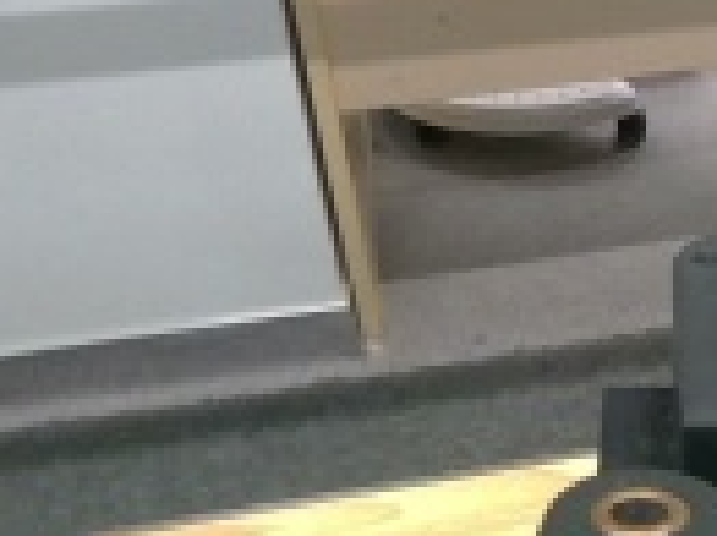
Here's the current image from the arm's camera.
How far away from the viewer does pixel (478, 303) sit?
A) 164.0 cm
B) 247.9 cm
A

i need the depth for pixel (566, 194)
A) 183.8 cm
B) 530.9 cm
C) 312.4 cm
A

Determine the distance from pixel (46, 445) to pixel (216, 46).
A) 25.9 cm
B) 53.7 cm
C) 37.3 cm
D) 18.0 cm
B

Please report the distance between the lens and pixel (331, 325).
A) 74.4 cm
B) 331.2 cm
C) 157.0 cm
C

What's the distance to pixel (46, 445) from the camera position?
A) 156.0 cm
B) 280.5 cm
A

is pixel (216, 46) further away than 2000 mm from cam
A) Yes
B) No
B

